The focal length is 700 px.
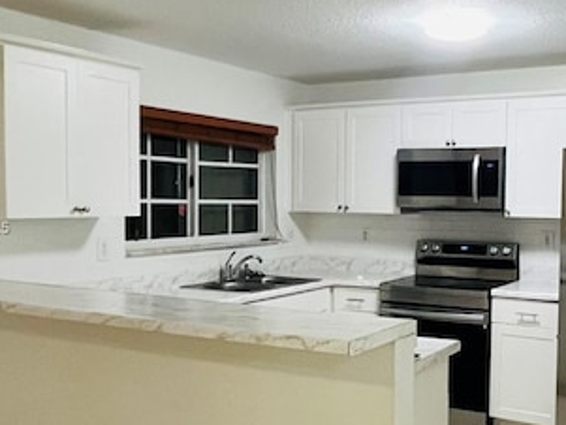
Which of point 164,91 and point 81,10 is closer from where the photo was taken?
point 81,10

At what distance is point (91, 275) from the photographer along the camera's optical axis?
12.4 feet

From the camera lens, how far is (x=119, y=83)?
3553 millimetres

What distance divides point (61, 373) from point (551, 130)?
3.00 meters

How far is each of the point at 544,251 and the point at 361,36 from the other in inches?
73.0

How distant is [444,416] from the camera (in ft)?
8.55

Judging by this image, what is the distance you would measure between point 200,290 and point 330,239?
1.40 m

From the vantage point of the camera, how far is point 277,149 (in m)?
5.11

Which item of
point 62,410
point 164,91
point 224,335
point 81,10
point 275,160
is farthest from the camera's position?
point 275,160

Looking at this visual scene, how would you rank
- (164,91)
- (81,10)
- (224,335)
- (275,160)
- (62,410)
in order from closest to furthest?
1. (224,335)
2. (62,410)
3. (81,10)
4. (164,91)
5. (275,160)

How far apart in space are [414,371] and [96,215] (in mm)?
1879

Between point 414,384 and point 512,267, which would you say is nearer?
point 414,384

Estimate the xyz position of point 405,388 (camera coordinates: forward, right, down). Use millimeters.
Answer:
(2044, 367, 526)

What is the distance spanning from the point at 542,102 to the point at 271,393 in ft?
9.05

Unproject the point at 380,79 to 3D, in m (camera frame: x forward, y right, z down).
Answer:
(5.03, 0.72, -0.96)

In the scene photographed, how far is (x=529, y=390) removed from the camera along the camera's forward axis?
3866 mm

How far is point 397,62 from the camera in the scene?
14.7 ft

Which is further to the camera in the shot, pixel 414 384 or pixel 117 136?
pixel 117 136

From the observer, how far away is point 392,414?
2.01m

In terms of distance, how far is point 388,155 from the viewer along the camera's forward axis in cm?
471

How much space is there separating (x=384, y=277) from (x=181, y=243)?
4.76 ft

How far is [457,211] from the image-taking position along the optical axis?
4439 millimetres

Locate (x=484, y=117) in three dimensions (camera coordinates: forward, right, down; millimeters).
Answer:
(4322, 1281, -603)
